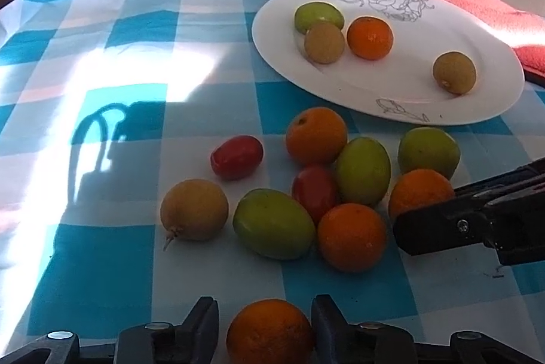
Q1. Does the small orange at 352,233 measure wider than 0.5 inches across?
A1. yes

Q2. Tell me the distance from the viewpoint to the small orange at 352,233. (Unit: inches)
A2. 7 inches

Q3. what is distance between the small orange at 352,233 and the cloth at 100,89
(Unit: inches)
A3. 8 inches

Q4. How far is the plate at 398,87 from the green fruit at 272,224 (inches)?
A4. 6 inches

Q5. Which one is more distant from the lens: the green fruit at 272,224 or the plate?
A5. the plate

